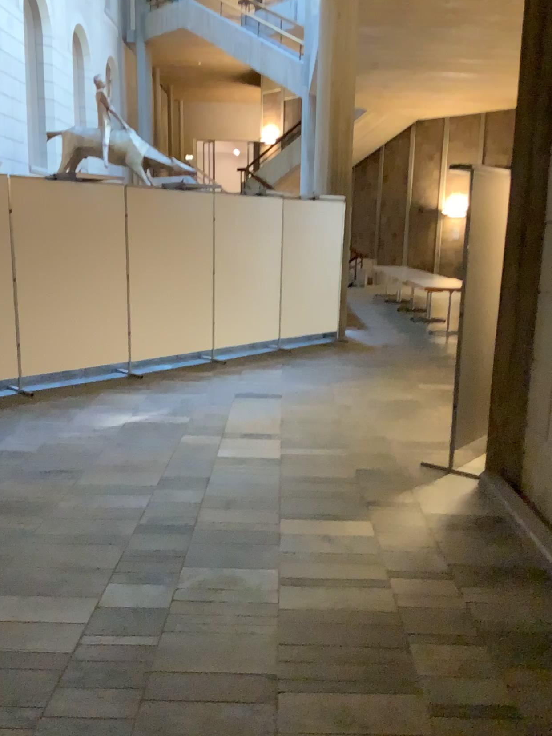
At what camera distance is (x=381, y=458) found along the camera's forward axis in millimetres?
4722

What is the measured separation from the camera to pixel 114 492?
4099 millimetres

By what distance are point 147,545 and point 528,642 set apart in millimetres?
1785

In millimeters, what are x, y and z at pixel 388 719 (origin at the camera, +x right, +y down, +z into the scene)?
(363, 1135, 2279)

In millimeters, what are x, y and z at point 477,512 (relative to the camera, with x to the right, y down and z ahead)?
(1141, 814, 3982)

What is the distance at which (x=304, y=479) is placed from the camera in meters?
4.38

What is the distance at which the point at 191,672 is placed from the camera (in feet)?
8.22

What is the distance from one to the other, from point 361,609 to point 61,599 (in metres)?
1.26

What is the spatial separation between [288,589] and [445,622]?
0.68m

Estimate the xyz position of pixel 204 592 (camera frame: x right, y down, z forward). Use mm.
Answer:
(-309, 972, 3061)

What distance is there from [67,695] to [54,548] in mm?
1144

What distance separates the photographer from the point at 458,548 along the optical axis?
351 cm

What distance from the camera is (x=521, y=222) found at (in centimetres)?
408

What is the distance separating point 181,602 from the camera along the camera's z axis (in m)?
2.97

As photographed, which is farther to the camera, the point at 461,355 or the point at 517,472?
the point at 461,355

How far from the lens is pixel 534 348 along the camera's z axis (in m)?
4.14

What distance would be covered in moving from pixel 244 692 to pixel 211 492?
1807mm

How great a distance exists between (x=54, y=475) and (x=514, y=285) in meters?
2.96

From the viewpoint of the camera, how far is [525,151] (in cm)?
403
